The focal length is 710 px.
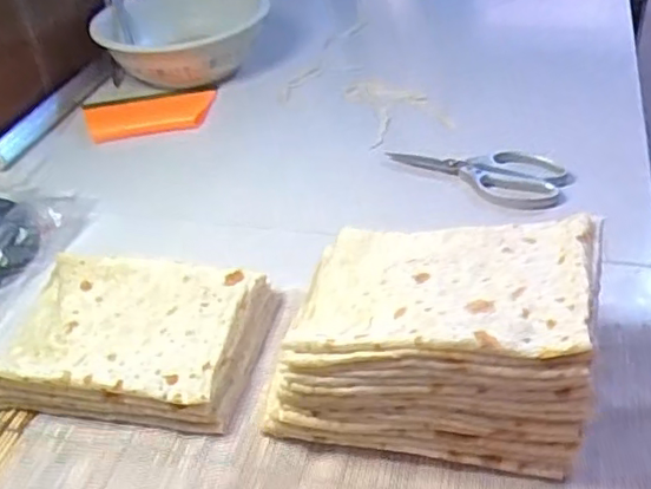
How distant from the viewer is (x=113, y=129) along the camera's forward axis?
88.4cm

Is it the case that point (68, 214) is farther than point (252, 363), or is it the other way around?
point (68, 214)

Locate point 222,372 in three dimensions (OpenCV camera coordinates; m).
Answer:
(-0.081, 0.100, 0.560)

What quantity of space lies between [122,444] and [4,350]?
6.54 inches

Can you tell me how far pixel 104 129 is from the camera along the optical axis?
886 mm

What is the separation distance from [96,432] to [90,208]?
0.984ft

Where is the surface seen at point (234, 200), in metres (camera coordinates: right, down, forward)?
(-0.100, -0.048, 0.785)

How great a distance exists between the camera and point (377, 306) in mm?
519

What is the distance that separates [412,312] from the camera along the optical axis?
0.497 m

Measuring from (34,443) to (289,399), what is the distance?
0.203 metres

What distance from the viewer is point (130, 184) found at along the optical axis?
2.619ft

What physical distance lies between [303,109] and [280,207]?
0.178 m

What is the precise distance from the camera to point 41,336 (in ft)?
2.029

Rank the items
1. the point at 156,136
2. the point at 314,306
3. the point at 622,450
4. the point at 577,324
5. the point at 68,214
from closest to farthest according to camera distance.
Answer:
the point at 577,324
the point at 622,450
the point at 314,306
the point at 68,214
the point at 156,136

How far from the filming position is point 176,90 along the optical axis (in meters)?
0.947

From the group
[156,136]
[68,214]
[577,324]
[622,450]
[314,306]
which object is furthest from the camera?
[156,136]

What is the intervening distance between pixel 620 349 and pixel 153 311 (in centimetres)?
39.5

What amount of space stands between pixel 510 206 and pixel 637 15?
74.51 inches

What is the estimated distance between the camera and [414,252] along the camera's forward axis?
0.570 m

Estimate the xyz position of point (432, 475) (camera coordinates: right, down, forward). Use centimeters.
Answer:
(7.6, 16.5, 50.7)

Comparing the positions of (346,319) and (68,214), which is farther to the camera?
(68,214)

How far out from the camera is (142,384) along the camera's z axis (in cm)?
54.9
